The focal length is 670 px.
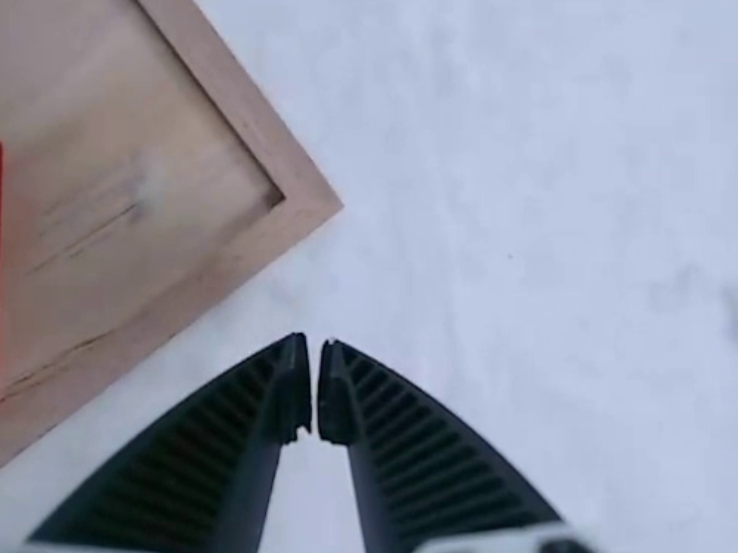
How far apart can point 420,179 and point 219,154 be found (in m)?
0.051

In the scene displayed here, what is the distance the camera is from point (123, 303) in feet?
0.552

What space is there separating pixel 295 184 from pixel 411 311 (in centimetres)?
4.5

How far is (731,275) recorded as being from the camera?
0.592 ft

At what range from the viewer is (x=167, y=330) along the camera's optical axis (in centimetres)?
17.0

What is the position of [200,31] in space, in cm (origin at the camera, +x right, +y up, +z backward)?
(-4.0, 5.8, -15.7)

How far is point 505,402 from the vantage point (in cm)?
18.1

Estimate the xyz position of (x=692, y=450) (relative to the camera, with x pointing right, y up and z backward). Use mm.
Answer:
(90, -48, -188)

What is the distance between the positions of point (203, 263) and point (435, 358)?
0.065 m

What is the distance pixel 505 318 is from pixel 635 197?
0.046 metres

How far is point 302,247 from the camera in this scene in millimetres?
169

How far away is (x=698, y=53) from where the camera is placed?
0.557ft

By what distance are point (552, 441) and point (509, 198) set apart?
0.222 feet

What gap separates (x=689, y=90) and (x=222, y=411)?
142mm

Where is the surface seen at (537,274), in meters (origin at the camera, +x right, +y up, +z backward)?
(0.044, 0.001, -0.176)

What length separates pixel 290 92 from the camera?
0.534 feet

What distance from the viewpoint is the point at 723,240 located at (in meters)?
0.179

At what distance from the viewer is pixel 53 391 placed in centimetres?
17.1
